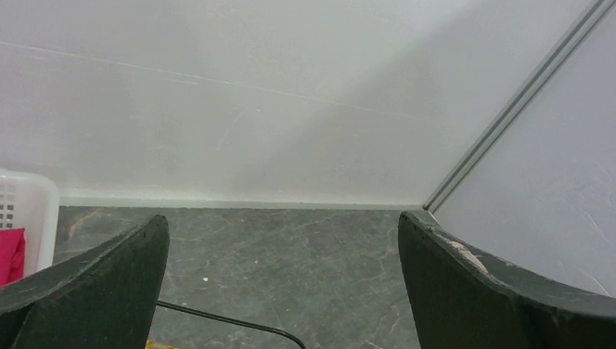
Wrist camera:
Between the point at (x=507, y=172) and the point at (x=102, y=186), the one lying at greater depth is the point at (x=507, y=172).
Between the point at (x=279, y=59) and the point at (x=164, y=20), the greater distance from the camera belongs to the point at (x=279, y=59).
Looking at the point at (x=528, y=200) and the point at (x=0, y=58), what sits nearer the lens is the point at (x=0, y=58).
